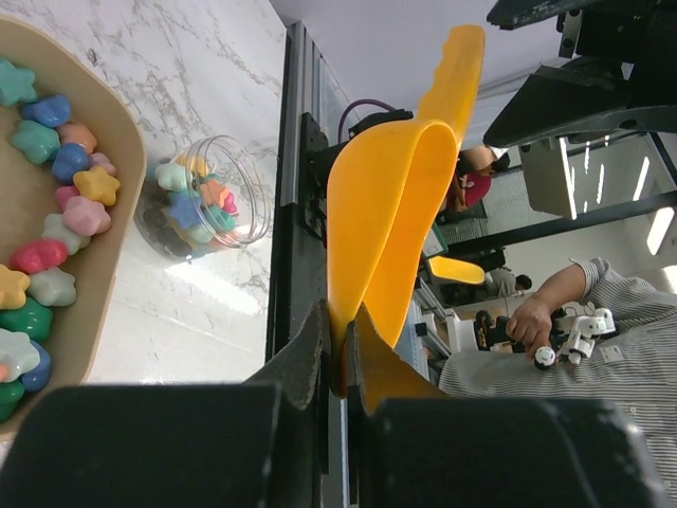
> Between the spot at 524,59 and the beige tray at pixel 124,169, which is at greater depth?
The spot at 524,59.
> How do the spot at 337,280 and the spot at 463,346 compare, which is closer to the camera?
The spot at 337,280.
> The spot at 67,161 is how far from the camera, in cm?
22.8 centimetres.
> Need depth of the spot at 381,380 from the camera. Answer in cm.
7.7 centimetres.
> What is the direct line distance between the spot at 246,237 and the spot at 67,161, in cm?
18.8 centimetres.
